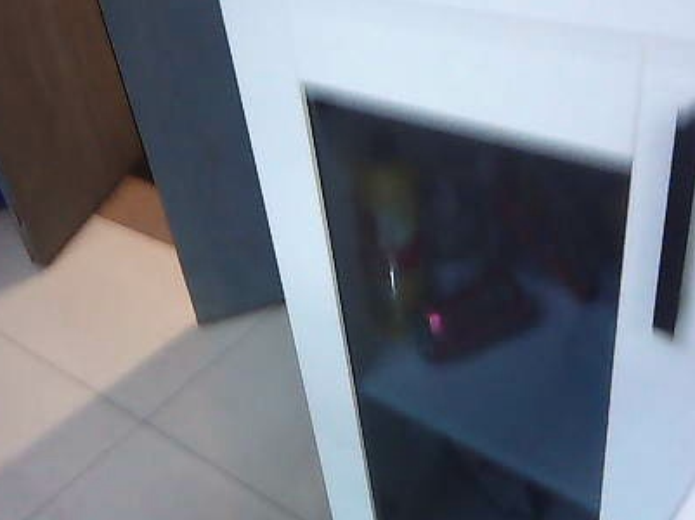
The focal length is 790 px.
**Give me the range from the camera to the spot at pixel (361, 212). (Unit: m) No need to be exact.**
Approximately 0.62 m.

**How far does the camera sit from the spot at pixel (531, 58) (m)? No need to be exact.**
Approximately 0.45 m.

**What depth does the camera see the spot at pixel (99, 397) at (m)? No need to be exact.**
That's 1.56 m.

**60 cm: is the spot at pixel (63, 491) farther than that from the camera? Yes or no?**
yes

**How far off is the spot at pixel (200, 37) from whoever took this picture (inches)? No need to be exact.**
That's 50 in.

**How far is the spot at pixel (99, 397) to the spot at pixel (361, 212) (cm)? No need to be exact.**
Roughly 110 cm.

